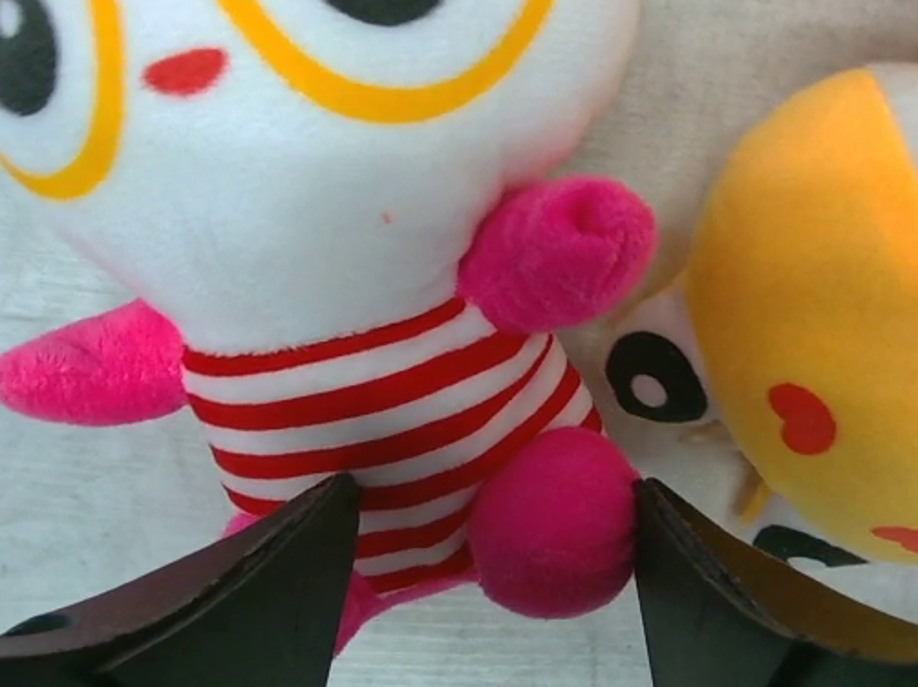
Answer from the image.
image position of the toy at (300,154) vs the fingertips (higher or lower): higher
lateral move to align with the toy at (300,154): left: 2.5 centimeters
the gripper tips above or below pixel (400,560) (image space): above
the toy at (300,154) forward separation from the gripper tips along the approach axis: 0.8 centimeters
